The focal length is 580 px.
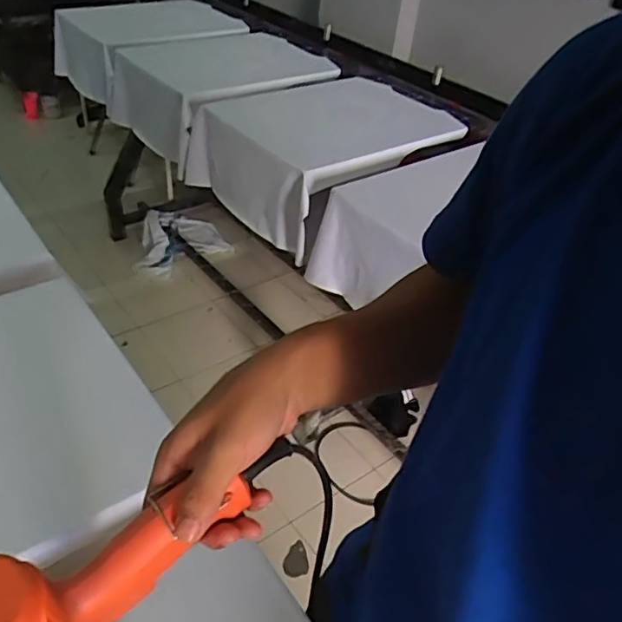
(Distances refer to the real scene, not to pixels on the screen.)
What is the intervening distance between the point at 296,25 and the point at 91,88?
82.7 cm

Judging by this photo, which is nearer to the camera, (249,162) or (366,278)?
(366,278)

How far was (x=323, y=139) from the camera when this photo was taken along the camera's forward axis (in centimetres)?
154.4

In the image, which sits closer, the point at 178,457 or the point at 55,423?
the point at 178,457

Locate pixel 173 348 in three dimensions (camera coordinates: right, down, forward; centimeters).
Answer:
(-50.7, 13.7, 211.0)

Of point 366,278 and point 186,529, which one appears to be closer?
point 186,529

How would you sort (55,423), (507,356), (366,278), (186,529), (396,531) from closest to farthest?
(507,356) < (186,529) < (396,531) < (55,423) < (366,278)

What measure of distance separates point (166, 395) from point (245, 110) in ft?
3.17

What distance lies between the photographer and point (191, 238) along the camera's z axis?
8.999 feet

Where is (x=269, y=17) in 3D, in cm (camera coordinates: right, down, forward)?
(-16.5, -115.6, 229.8)

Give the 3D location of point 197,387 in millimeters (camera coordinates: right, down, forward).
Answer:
(-397, 266, 2001)

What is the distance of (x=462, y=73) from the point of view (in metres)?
1.74

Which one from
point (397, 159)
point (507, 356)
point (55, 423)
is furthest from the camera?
point (397, 159)

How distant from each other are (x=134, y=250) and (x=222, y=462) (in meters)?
2.48

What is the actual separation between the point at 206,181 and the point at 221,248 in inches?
46.54

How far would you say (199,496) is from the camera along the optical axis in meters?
0.33

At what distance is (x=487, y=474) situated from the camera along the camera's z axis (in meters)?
0.29

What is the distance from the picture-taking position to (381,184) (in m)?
1.22

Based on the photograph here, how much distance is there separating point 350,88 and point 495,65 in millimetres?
429

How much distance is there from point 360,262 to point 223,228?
5.932ft

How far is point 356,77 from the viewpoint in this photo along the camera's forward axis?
5.883 ft

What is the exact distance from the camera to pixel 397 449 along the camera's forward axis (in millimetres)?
1656

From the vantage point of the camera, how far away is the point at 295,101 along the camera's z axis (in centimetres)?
164.4
